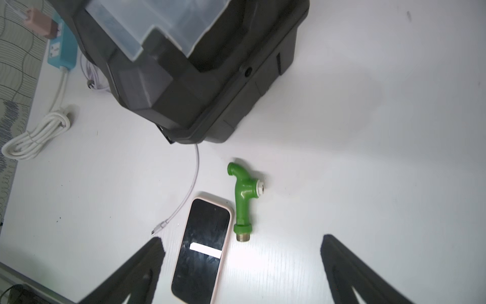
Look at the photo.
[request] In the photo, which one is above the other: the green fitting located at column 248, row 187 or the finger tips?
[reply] the green fitting located at column 248, row 187
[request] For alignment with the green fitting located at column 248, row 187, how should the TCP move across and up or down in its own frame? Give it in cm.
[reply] 1.0 cm right; 6.9 cm down
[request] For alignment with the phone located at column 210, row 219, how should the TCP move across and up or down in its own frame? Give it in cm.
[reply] 5.1 cm left; 12.7 cm down
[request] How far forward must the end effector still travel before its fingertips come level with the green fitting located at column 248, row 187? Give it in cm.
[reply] 13.7 cm
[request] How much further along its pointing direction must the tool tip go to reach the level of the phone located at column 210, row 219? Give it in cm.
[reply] 13.5 cm
